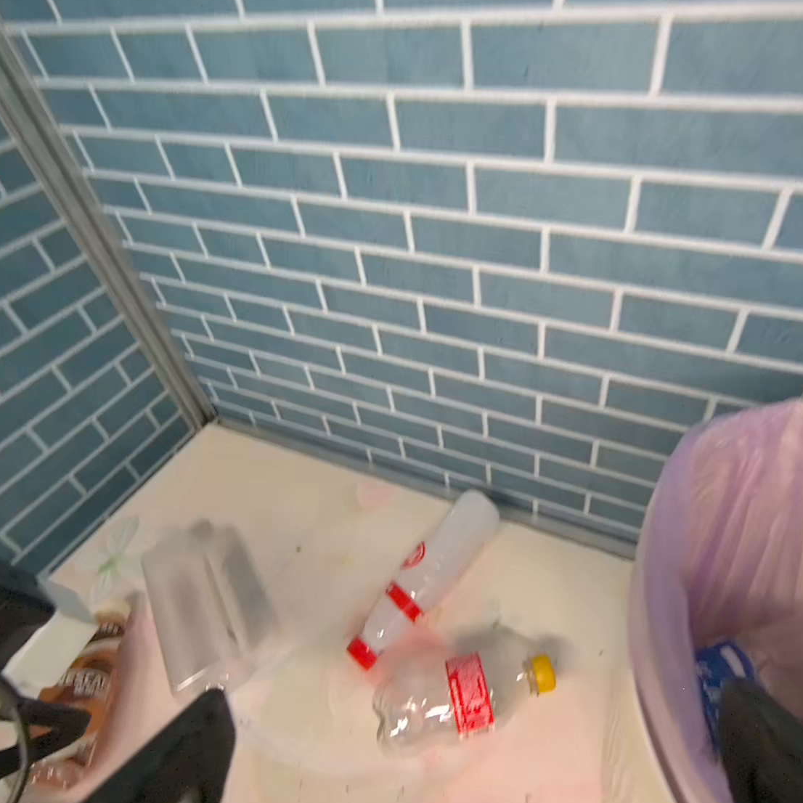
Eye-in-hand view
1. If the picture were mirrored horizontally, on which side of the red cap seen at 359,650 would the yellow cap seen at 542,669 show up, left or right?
Left.
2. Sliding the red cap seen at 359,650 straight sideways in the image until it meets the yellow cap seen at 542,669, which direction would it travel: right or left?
Right.
